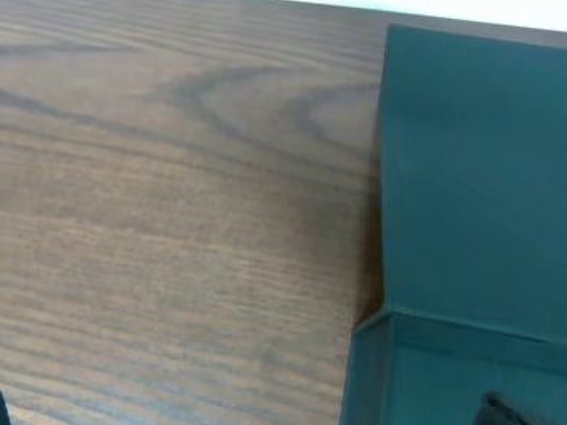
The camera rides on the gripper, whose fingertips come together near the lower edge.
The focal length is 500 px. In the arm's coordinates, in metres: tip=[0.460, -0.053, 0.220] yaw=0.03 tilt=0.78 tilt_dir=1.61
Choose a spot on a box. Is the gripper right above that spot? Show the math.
Box: pixel (556, 254)
Where the gripper would land: (235, 411)
Offset right in the image ≈ 0.179 m
Offset up in the image ≈ 0.084 m
Image right, in the arm's axes = (cos(yaw), sin(yaw)) = (cos(0.03), sin(0.03)) = (1.000, 0.030)
Image up, in the arm's axes = (-sin(yaw), cos(yaw)) = (-0.030, 1.000)
Move = offset right × image right + offset up × image up = 0.179 × (1.000, 0.030) + 0.084 × (-0.030, 1.000) = (0.176, 0.089) m
Target = tip + move = (0.460, -0.053) + (0.176, 0.089) = (0.636, 0.036) m
Distance to move = √(0.176² + 0.089²) = 0.197 m
Lined up (within 0.02 m)? 0.197 ≥ 0.02, so no
